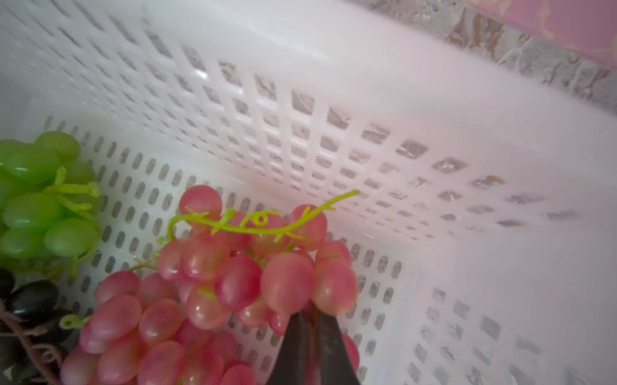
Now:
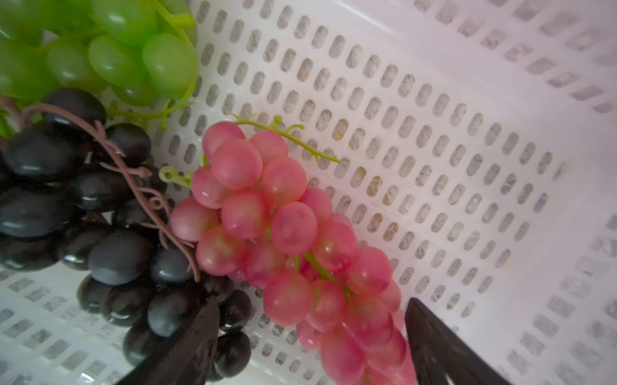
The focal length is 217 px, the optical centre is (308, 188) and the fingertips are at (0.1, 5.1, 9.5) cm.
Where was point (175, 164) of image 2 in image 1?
[85, 301]
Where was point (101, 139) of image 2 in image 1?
[0, 313]
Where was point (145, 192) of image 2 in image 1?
[38, 348]
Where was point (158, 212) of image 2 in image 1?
[50, 365]
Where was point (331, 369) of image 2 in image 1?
out of view
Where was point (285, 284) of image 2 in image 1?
out of view
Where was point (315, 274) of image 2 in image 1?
out of view
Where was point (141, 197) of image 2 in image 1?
[33, 354]
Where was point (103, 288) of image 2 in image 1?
out of view
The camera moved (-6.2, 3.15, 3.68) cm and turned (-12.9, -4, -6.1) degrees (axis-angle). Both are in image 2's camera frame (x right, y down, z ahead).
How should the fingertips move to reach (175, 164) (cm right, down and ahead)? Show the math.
Match in image 1: (85, 301)
Lens distortion: small, but non-square pixels can throw off triangulation
Estimated depth ~ 12.1 cm
Right of the camera = (x - centre x) * depth / focal length = (175 - 308) * 12.1 / 217 = -7.4 cm
Down from the camera = (y - centre y) * depth / focal length = (164 - 188) * 12.1 / 217 = -1.3 cm
From the fingertips = (right, down, depth) - fingertips = (-7.4, -1.3, 12.1) - (0.1, 5.1, 9.5) = (-7.5, -6.4, 2.6) cm
If I closed now, would that point be between the fingertips? no
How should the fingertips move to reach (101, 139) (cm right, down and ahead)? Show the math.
Match in image 1: (0, 313)
Lens distortion: small, but non-square pixels can throw off triangulation
Estimated depth ~ 8.4 cm
Right of the camera = (x - centre x) * depth / focal length = (101 - 308) * 8.4 / 217 = -8.0 cm
Down from the camera = (y - centre y) * depth / focal length = (139 - 188) * 8.4 / 217 = -1.9 cm
From the fingertips = (right, down, depth) - fingertips = (-8.0, -1.9, 8.4) - (0.1, 5.1, 9.5) = (-8.1, -7.0, -1.1) cm
If I closed now, would that point be between the fingertips? no
